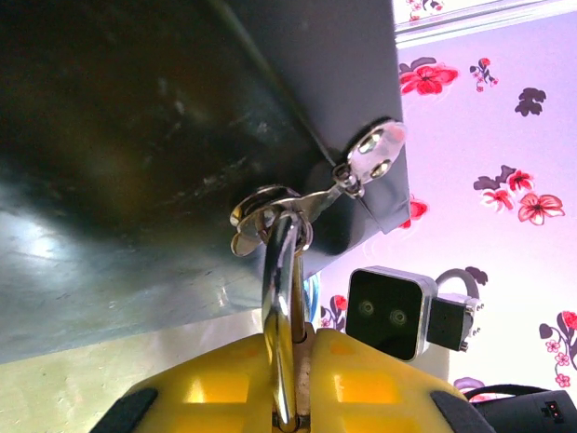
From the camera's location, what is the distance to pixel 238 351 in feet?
0.259

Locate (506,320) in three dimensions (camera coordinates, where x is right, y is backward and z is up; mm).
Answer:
(368, -615, -176)

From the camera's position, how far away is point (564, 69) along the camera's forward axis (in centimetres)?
65.6

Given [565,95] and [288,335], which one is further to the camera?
[565,95]

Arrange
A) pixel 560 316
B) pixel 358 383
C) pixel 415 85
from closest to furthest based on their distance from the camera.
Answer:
pixel 358 383, pixel 560 316, pixel 415 85

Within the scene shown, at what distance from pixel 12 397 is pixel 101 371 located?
0.151 ft

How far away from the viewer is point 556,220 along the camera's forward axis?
618mm

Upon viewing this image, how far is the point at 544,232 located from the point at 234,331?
22.44 inches

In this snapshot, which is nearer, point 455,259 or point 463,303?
point 463,303

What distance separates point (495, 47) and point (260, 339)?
82.2 centimetres

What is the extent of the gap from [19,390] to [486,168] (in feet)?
2.369

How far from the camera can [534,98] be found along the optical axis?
2.179 feet

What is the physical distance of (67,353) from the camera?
0.174 metres

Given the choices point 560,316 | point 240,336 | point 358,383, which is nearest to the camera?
point 358,383

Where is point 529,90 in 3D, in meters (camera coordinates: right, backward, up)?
(0.444, -0.669, 0.232)

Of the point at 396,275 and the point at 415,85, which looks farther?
the point at 415,85

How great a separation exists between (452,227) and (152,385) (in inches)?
27.00

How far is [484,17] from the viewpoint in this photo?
2.303 ft

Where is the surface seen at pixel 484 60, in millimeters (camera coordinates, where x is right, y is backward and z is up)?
(381, -706, 303)

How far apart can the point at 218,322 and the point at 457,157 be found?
57.3 centimetres

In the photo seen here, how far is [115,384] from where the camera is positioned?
0.659 ft

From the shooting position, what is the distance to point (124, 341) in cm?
20.9

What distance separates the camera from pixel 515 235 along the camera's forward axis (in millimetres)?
635
